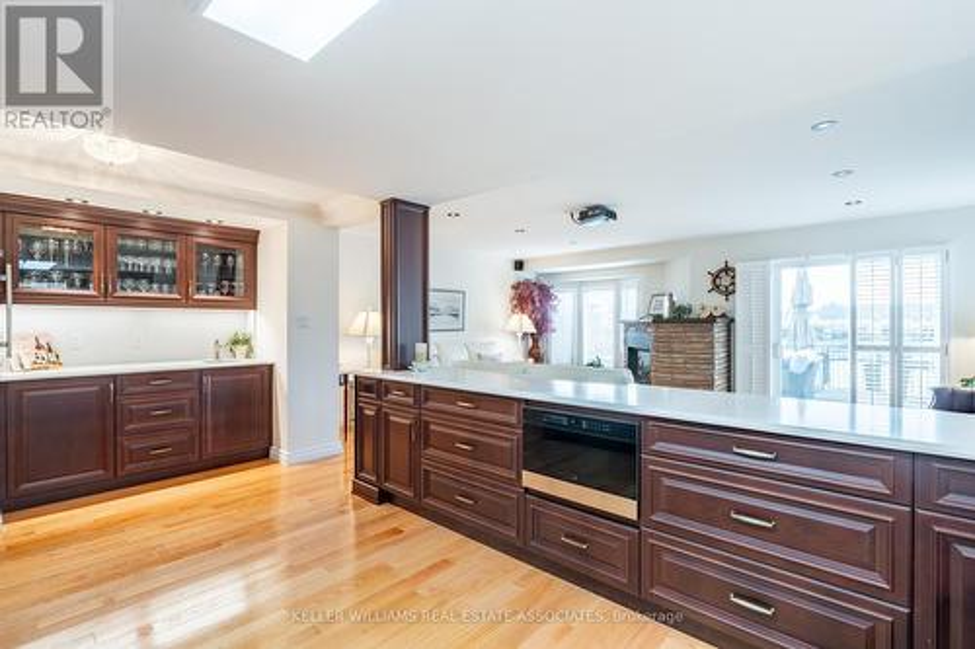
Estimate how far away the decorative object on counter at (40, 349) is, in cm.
341.6
